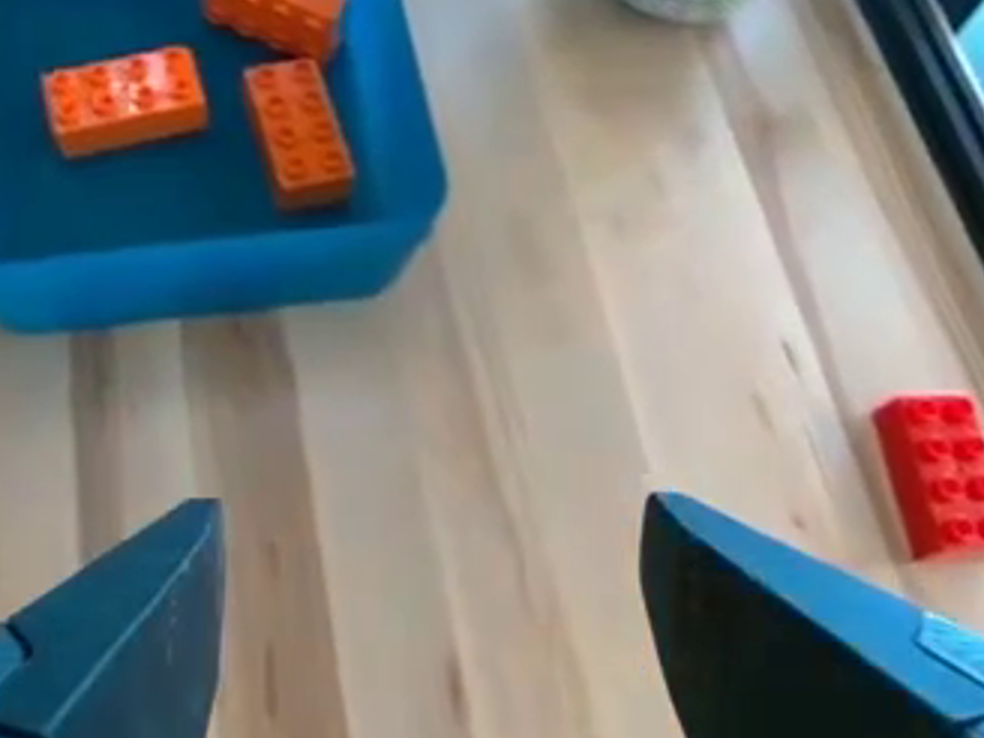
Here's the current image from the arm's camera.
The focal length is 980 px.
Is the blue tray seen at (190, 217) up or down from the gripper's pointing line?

down

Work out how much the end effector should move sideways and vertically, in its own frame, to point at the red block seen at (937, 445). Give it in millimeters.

223 to the right; 109 down

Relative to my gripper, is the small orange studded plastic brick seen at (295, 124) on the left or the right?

left

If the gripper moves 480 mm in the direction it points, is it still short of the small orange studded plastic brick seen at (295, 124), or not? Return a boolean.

False

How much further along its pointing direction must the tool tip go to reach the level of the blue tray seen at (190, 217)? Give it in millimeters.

323

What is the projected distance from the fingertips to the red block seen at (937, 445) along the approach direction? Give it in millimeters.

256

